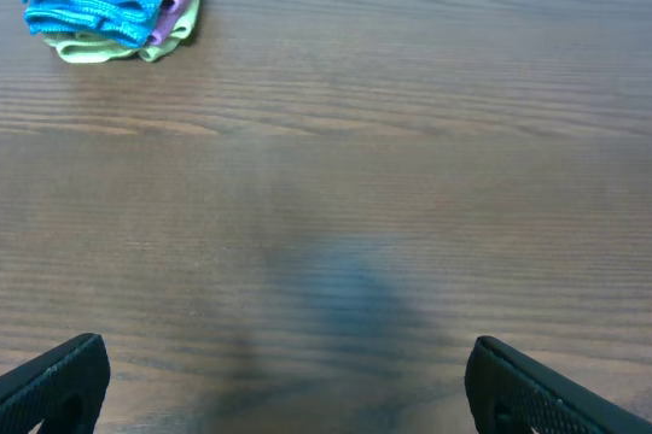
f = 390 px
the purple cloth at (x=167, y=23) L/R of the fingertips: left
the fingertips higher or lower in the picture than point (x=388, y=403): higher
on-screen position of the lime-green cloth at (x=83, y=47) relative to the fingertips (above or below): above
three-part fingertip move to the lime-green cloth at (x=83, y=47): left by 176 millimetres, up by 56 millimetres, forward by 304 millimetres
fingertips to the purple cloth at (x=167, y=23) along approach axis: 323 millimetres
